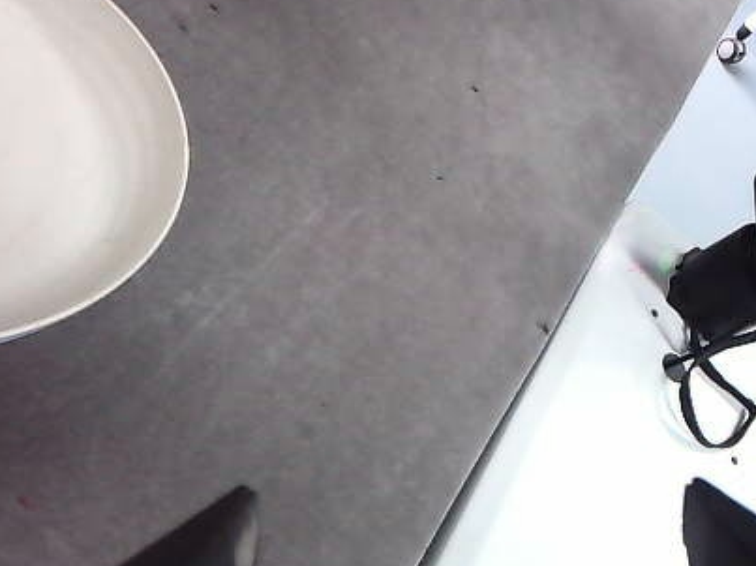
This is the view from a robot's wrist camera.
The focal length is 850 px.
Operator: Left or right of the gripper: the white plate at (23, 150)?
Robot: Left!
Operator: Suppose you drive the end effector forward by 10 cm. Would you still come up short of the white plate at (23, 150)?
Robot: Yes.
